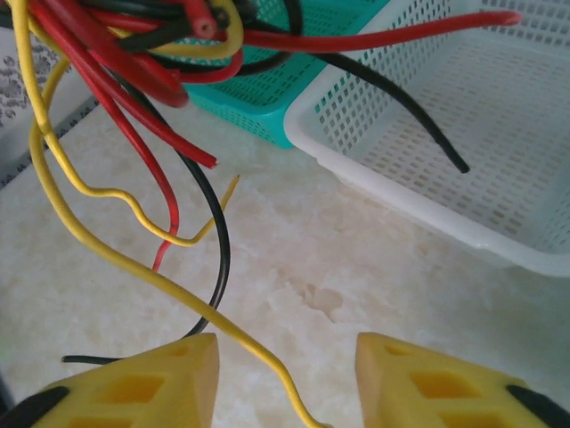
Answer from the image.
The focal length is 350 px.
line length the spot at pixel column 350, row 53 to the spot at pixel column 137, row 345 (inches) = 14.5
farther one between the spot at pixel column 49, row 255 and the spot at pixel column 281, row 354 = spot at pixel column 49, row 255
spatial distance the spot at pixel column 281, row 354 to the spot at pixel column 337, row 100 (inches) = 10.0
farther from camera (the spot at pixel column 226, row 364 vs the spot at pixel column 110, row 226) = spot at pixel column 110, row 226
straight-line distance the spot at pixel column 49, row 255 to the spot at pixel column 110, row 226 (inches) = 3.6
